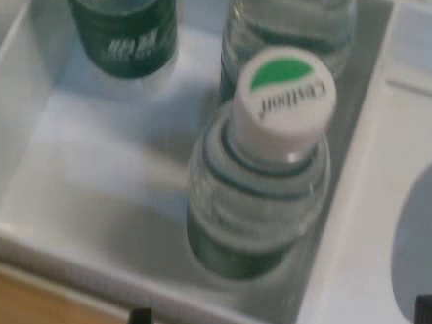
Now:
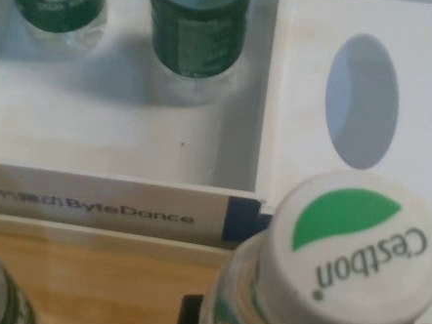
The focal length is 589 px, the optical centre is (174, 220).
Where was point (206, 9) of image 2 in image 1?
hidden
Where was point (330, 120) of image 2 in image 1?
[396, 254]
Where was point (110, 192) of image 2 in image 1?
[139, 289]
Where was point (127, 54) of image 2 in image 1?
[192, 103]
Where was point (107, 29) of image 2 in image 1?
[175, 71]
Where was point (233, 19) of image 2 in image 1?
hidden
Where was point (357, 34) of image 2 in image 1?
out of view
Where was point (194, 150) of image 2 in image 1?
hidden
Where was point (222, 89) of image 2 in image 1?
hidden
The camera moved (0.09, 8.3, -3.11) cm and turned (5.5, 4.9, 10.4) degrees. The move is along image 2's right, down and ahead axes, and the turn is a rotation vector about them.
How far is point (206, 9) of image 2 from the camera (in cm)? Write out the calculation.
Same point in image 1: hidden, so can't triangulate
Depth ≈ 32.8 cm
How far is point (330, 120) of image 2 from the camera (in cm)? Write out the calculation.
Same point in image 1: (396, 254)
Lens distortion: small
With the camera's turn undone = (396, 254) rotated by (-5.5, -4.9, -10.4) degrees = (349, 274)
Parallax in y = 274 − 120 = 154 px
Pixels from centre = 274 − 220 = 54 px
Depth = (focal length × move down − pixels from centre × move ahead) ÷ parallax = (589 × 8.3 − 54 × (-3.11)) ÷ 154 = (4888.7 − (-167.94)) ÷ 154 = 5056.64 ÷ 154 = 32.8 cm
